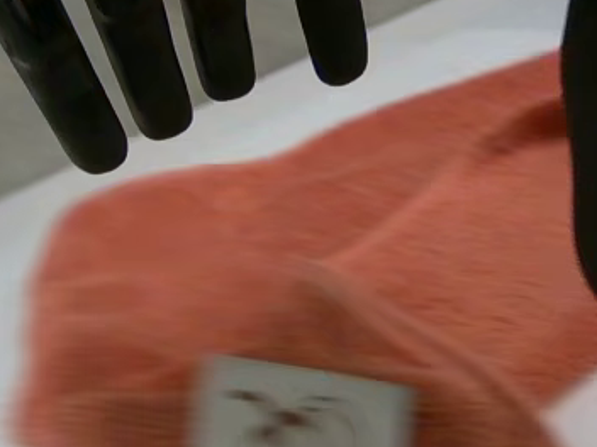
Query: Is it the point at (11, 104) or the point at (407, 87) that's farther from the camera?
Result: the point at (11, 104)
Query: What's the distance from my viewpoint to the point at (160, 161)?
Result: 55.6cm
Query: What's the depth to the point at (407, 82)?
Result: 51.9cm
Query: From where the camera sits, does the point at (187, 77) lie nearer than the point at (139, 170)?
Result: no
